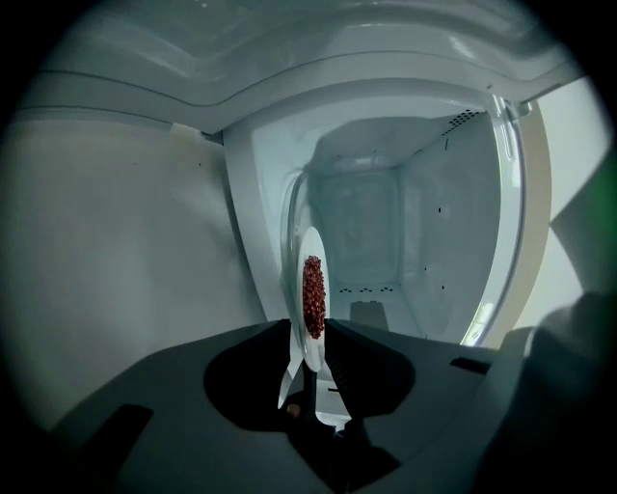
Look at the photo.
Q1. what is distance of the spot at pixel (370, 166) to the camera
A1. Maybe 264mm.

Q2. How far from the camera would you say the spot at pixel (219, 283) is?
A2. 114mm from the camera.

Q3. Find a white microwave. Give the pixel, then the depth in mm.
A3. (386, 241), 317mm

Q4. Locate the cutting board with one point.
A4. This photo doesn't show any cutting board.

